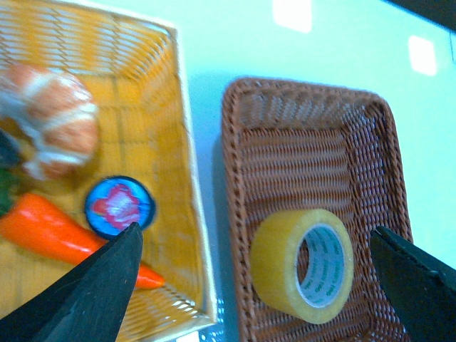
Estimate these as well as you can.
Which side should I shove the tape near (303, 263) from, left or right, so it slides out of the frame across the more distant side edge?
Right
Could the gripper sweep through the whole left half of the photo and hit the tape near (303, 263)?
No
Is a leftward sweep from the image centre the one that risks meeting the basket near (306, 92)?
No
